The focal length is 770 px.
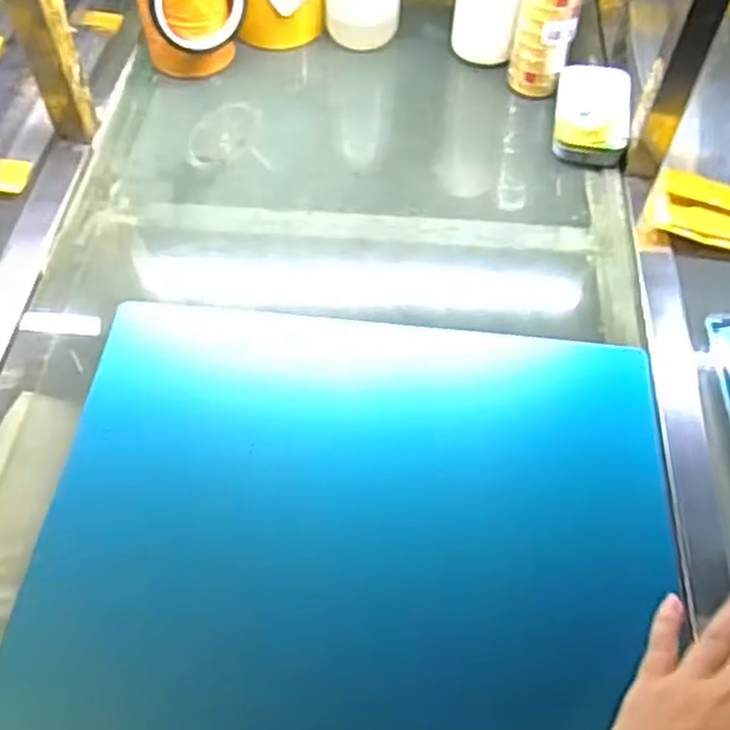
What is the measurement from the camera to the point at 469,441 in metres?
0.548

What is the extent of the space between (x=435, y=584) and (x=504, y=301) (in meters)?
0.219

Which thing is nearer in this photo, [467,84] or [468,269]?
[468,269]

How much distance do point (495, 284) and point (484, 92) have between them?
10.54 inches

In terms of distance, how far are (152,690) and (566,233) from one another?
1.501ft

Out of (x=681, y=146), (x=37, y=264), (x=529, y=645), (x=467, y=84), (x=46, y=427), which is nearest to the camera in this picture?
(x=529, y=645)

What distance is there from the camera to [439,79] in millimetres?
788

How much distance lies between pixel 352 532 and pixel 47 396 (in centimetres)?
23.5

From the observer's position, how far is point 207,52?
2.357ft

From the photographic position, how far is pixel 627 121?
0.652m

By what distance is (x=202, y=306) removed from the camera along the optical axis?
23.44 inches

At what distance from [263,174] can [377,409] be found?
24.2 centimetres

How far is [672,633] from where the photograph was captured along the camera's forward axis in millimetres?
424

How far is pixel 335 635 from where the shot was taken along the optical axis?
517mm

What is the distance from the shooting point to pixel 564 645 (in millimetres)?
475

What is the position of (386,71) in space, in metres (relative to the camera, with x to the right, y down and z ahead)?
(0.023, -0.314, 0.821)

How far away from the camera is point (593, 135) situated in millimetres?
645

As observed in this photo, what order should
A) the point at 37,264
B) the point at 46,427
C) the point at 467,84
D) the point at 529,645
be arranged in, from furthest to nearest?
the point at 467,84 → the point at 37,264 → the point at 46,427 → the point at 529,645

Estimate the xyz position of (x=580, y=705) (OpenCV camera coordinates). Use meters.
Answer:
(0.126, 0.199, 0.456)

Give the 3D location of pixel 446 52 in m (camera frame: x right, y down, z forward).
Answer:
(0.081, -0.312, 0.765)

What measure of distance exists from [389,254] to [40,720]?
0.396 meters

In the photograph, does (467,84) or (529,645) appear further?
(467,84)

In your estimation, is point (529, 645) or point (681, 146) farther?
point (681, 146)
